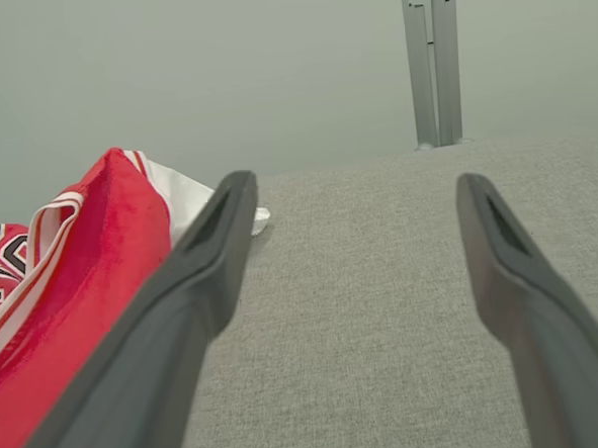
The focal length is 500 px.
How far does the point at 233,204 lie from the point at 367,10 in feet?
2.304

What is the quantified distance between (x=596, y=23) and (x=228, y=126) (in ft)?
2.009

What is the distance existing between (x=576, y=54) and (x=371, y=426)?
28.74 inches

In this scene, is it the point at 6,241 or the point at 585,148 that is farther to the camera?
the point at 585,148

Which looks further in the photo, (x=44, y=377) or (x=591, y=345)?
(x=44, y=377)

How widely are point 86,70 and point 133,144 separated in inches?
5.34

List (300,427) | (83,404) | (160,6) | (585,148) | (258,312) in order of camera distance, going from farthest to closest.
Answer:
1. (160,6)
2. (585,148)
3. (258,312)
4. (300,427)
5. (83,404)

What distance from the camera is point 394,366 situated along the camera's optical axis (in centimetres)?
27.6

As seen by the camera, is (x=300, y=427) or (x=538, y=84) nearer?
(x=300, y=427)

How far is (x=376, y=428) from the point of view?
0.824ft

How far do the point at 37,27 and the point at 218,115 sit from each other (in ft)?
0.976

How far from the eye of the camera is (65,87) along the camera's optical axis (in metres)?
0.789

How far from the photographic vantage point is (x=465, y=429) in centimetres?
23.9

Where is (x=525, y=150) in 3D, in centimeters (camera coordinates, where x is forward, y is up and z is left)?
(44.9, 7.0, -21.6)

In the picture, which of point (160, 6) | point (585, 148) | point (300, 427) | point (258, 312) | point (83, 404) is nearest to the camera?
point (83, 404)

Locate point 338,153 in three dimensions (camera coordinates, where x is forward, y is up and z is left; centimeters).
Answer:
(83.2, 12.1, -6.8)

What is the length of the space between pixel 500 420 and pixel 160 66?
70.3cm

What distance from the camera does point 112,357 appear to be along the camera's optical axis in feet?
0.229

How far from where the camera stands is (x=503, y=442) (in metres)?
0.230

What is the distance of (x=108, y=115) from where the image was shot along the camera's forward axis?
812 millimetres

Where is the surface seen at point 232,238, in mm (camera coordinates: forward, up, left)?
(91, -2, 12)

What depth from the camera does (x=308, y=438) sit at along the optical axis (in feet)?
0.840

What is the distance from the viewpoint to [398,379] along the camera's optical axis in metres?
0.268
